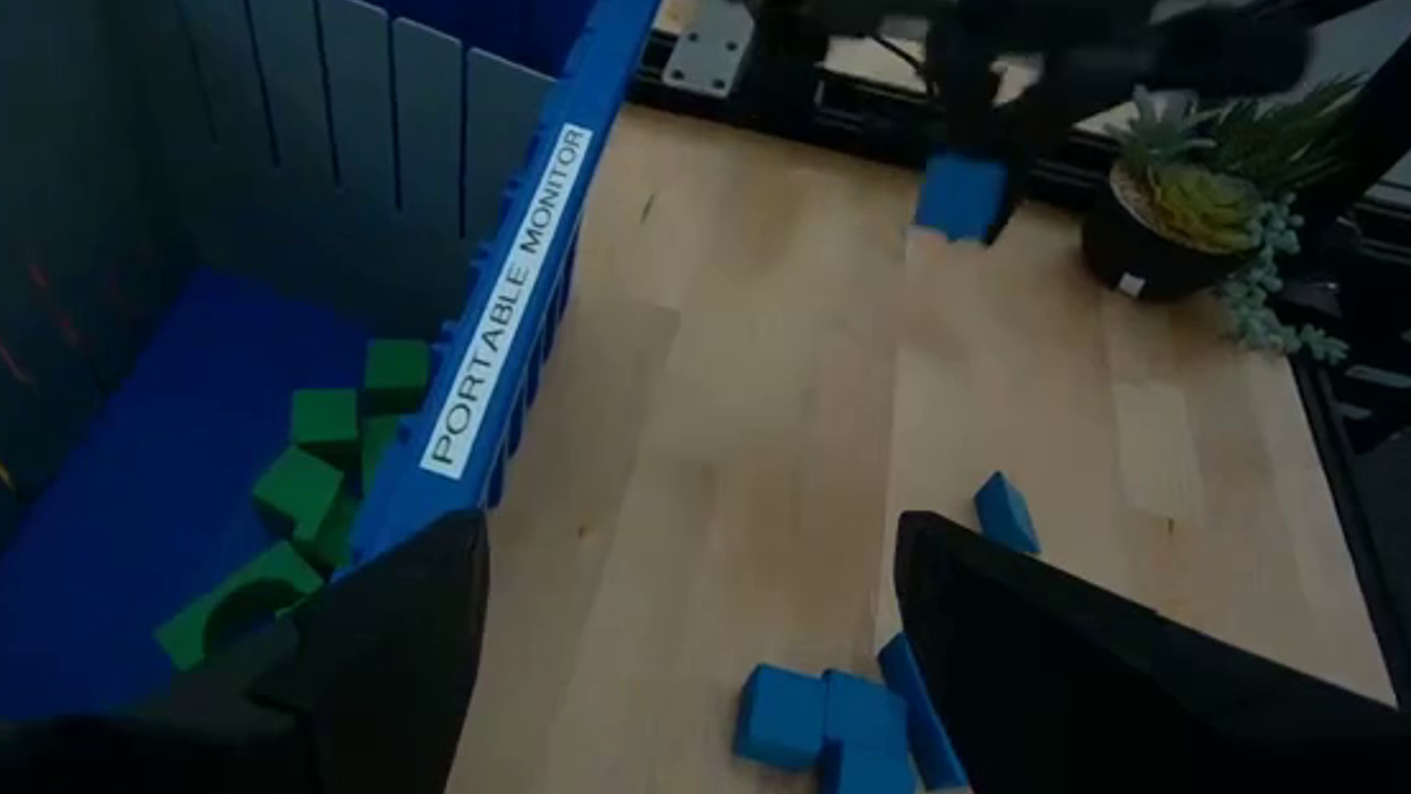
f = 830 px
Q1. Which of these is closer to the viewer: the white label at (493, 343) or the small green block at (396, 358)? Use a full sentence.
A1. The white label at (493, 343) and the small green block at (396, 358) differ in depth, and the closer of them is the white label.

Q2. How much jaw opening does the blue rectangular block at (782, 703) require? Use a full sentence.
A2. The physical width of the blue rectangular block at (782, 703) comes out to 3.2 cm.

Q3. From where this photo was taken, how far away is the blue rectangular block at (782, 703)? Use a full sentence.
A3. The blue rectangular block at (782, 703) has a depth from the camera of 33.1 cm.

